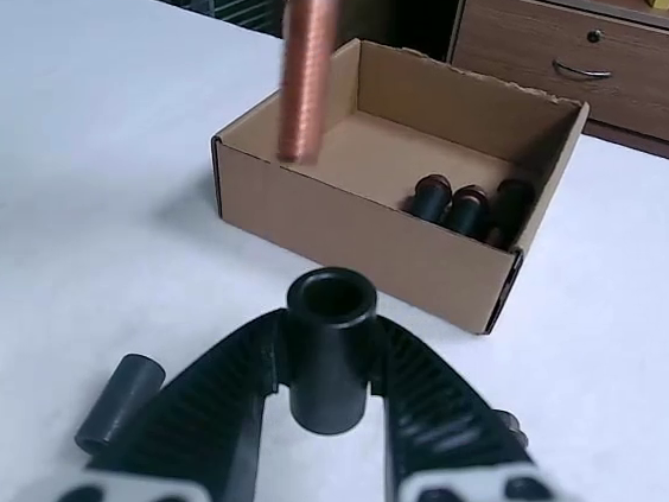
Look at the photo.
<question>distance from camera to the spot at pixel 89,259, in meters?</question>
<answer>0.264 meters</answer>
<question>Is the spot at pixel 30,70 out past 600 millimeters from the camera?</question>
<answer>No</answer>
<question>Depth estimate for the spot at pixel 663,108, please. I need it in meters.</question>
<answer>0.984 meters</answer>
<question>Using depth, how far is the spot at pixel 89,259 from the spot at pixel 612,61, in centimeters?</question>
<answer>101.7 centimeters</answer>
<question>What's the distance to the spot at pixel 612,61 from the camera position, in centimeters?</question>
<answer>97.7 centimeters</answer>
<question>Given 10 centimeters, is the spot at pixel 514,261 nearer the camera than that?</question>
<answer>No</answer>
